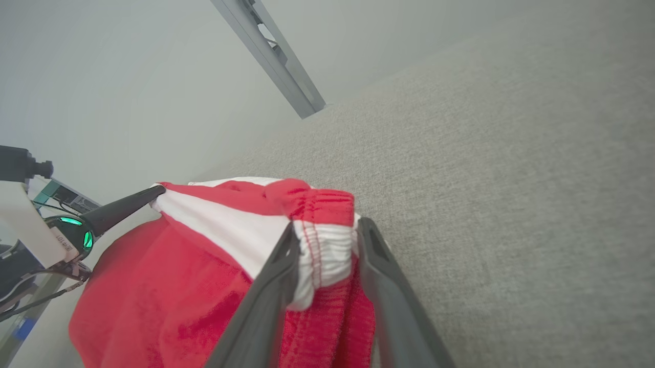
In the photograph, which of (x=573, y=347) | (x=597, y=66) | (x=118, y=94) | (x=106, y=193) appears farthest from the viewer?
(x=106, y=193)

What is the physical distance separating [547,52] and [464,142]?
0.086 m

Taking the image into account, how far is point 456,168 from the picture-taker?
5.08 inches

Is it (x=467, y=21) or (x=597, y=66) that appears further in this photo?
(x=467, y=21)

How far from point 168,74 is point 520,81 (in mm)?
665

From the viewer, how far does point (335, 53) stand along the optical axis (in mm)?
494

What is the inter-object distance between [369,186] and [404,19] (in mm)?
431

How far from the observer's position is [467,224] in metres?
0.107

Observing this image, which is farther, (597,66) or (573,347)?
(597,66)

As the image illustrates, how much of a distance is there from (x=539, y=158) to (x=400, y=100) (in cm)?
12.1

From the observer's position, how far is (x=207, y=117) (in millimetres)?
633

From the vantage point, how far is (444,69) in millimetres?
203

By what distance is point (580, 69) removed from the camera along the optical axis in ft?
0.416

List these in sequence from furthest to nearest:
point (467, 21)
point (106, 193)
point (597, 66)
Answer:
point (106, 193), point (467, 21), point (597, 66)

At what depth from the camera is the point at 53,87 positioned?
0.617m

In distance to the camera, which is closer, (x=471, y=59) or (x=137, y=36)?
(x=471, y=59)

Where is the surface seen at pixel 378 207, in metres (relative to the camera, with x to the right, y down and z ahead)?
(0.028, 0.002, 0.140)

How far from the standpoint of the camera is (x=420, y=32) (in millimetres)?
443

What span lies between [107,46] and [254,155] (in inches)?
20.36

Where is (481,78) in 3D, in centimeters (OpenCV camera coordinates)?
(10.3, -8.3, 16.6)

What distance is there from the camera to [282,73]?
536 mm

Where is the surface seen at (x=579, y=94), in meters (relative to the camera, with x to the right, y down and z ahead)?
(0.122, -0.053, 0.117)

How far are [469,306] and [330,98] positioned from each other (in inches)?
21.85
